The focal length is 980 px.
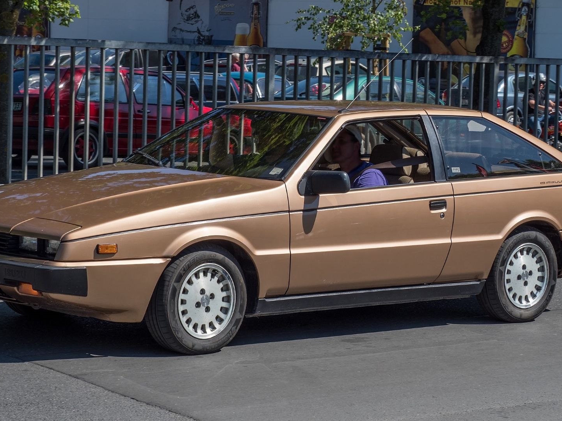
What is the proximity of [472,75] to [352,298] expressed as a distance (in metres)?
7.10

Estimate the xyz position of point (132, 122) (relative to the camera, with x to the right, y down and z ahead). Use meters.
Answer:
(-1.62, -0.96, 10.75)

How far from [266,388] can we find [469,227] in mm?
2183

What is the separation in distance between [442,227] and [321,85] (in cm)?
533

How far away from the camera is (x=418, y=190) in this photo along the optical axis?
21.4 feet

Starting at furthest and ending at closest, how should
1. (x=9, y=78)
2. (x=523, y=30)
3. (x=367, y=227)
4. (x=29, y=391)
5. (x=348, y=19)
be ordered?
(x=523, y=30)
(x=348, y=19)
(x=9, y=78)
(x=367, y=227)
(x=29, y=391)

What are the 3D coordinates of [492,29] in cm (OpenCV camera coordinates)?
(291, -250, 1364)

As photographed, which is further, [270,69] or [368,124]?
[270,69]

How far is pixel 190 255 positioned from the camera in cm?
563

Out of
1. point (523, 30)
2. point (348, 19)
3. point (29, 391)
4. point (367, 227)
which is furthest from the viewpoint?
point (523, 30)

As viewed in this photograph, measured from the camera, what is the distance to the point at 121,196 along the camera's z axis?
5.75m

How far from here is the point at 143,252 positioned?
17.9ft

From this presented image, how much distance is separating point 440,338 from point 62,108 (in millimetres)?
5460

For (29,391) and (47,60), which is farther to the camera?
(47,60)

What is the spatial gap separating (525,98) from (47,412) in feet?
32.1

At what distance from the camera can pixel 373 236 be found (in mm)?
6300

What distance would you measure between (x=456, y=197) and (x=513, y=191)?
519 mm

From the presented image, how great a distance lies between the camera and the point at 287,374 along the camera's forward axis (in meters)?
5.54

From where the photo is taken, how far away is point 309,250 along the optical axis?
19.8 ft

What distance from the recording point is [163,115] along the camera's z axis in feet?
36.0

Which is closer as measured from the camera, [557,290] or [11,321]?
[11,321]

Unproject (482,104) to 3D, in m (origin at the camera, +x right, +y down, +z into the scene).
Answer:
(2.61, -1.38, 12.80)

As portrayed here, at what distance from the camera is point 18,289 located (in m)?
5.34
